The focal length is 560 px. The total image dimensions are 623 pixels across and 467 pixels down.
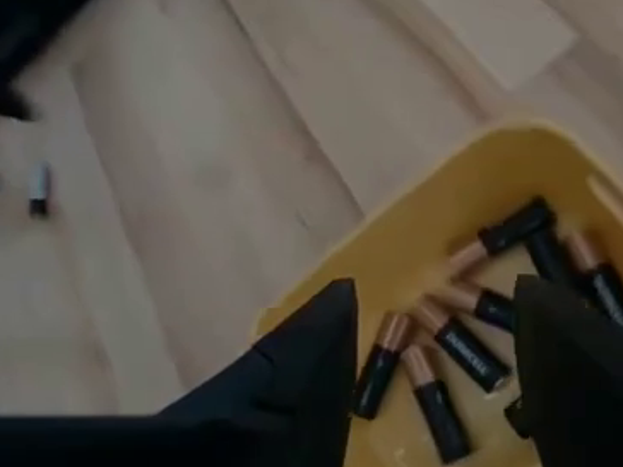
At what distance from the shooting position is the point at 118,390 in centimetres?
34.0

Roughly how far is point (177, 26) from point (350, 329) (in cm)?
35.7

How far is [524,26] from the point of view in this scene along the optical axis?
259 millimetres

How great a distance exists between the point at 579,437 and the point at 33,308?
39.5 cm

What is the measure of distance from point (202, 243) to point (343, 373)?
0.832 feet

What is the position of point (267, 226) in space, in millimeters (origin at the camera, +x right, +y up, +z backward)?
(-23, 4, -312)

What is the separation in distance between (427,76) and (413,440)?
0.579ft

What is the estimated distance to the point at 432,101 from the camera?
277 millimetres

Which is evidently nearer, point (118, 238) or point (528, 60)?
point (528, 60)

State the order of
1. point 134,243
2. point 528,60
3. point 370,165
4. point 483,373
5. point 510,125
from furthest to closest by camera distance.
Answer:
point 134,243, point 370,165, point 528,60, point 483,373, point 510,125

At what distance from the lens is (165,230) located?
35.2cm

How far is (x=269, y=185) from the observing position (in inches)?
12.55

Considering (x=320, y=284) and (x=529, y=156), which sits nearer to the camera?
(x=529, y=156)

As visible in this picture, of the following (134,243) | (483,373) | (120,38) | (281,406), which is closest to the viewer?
(281,406)

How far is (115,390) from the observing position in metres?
0.34

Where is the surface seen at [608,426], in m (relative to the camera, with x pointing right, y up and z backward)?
(0.036, -0.023, -0.065)

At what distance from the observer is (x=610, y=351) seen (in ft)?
0.23

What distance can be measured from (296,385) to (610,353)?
4.1 centimetres

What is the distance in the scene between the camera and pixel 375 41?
0.30 metres

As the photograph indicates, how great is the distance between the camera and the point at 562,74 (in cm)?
24.4

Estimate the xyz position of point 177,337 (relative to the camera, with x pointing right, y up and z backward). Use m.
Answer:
(-0.075, -0.059, -0.327)

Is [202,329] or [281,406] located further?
[202,329]

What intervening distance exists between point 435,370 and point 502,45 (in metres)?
0.16
